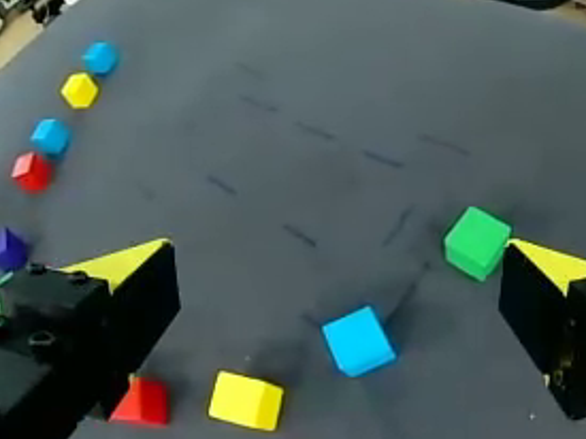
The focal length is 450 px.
- Under 10cm from the camera, pixel [382, 380]? Return JSON.
- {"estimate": false}
- Under 70cm from the camera, pixel [440, 233]? Return JSON.
- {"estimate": true}
- Under 70cm from the camera, pixel [214, 342]? Return JSON.
- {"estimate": true}
- Under 18cm from the camera, pixel [384, 77]? Return JSON.
- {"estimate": false}
- Under 60cm from the camera, pixel [177, 258]? Return JSON.
- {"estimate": true}
